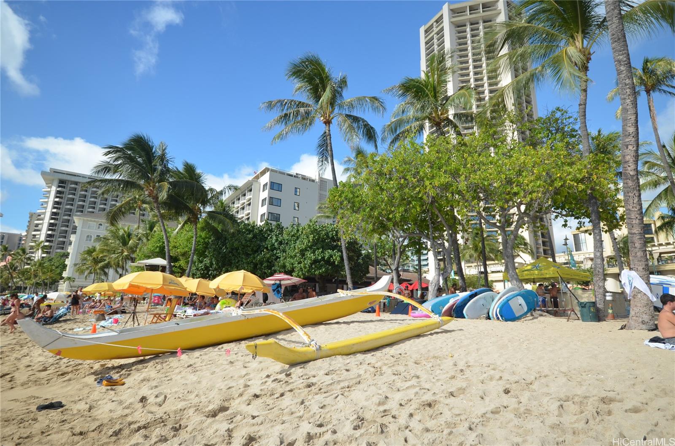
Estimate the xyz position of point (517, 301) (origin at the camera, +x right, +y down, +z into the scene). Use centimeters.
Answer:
(557, 243, 1062)

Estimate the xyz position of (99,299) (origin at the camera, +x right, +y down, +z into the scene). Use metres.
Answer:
(-17.74, 5.73, 25.61)

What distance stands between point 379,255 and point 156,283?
23.4m

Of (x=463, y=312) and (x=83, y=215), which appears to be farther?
(x=83, y=215)

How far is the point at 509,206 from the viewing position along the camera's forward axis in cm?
1274

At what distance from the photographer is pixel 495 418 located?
335 cm

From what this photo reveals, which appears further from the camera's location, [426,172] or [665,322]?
[426,172]

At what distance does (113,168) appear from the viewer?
20000 millimetres

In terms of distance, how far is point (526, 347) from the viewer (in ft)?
20.2

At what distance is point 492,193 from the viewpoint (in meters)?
12.7

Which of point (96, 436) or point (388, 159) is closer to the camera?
point (96, 436)

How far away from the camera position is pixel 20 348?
10555 millimetres

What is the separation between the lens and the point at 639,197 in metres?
8.20

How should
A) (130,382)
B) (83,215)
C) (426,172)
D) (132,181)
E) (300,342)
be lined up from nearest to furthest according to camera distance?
(130,382) → (300,342) → (426,172) → (132,181) → (83,215)

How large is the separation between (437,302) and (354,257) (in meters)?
14.4

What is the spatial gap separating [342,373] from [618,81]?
988 cm

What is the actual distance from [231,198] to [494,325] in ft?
200

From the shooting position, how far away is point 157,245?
28.5 metres

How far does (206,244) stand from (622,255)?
4380 cm

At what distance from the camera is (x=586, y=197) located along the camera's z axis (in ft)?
40.3

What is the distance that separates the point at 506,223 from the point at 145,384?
12.8m

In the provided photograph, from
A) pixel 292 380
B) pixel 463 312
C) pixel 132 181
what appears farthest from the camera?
pixel 132 181

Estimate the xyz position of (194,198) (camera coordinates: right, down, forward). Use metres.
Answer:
(-9.40, -1.63, 22.53)
